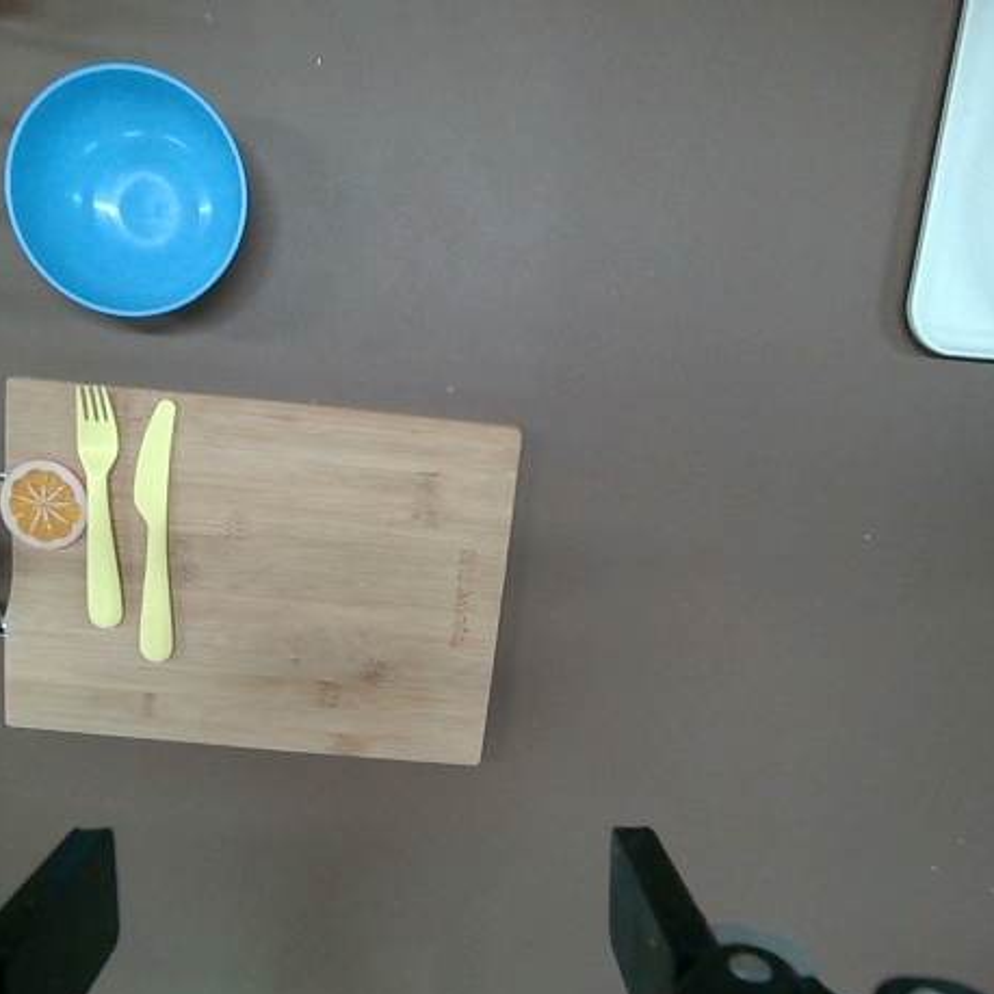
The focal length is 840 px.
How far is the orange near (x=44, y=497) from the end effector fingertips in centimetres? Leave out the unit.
44.6
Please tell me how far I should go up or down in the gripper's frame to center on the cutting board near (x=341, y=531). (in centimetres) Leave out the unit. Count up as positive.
2.6
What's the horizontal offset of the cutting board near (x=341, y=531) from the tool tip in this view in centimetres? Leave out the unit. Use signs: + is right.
-4.1
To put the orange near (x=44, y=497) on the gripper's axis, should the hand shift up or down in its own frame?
up
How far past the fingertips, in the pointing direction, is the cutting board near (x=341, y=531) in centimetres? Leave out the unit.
39.1
